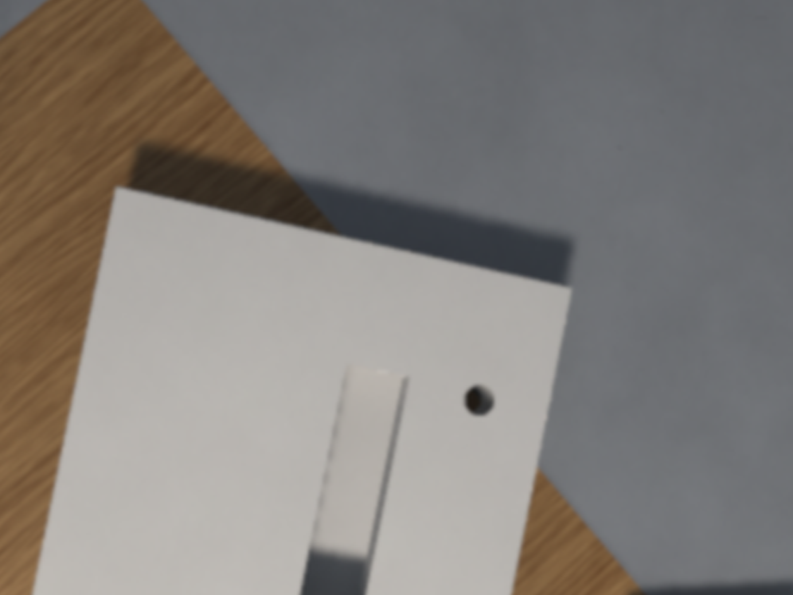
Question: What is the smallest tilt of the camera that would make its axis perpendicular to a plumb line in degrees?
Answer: 79°

